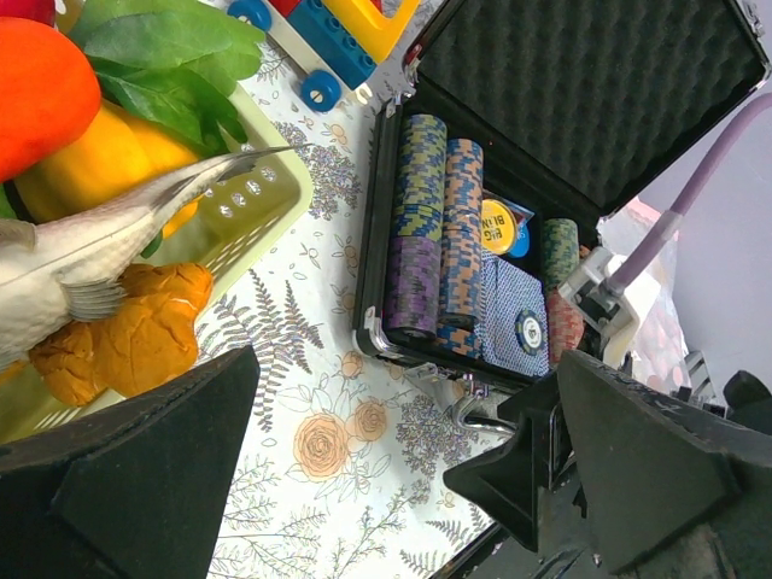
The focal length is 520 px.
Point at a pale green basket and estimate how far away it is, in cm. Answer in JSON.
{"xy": [253, 204], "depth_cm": 27.5}
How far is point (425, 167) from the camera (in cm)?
38.2
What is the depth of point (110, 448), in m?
0.08
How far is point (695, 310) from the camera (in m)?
0.79
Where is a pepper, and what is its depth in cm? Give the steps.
Position in the image: (122, 153)
Endpoints: (18, 190), (159, 126)
Span in the image = √((159 − 18)² + (190 − 126)²) = 155 px
Real span ≈ 6.5 cm
Distance from the camera = focal length × real span / span in the image = 520 × 6.5 / 155 = 21.8 cm
